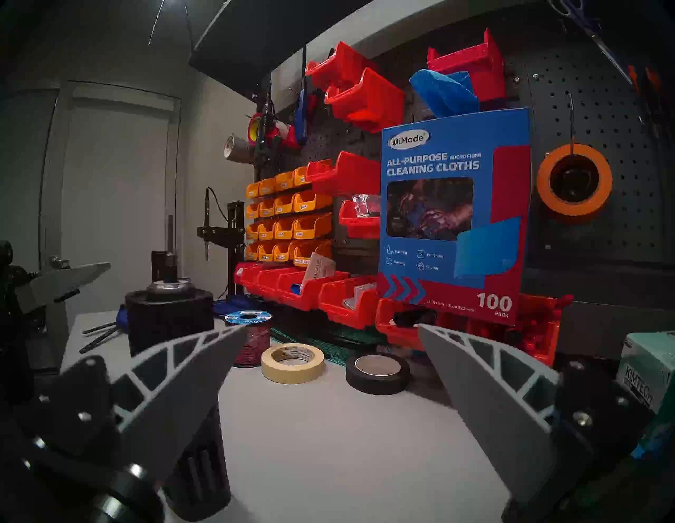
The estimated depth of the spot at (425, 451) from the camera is 268mm.
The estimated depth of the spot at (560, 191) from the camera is 342mm.
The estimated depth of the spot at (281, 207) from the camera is 776mm.
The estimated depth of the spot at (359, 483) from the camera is 226mm.
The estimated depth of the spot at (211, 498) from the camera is 175mm.
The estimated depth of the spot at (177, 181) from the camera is 2181mm.
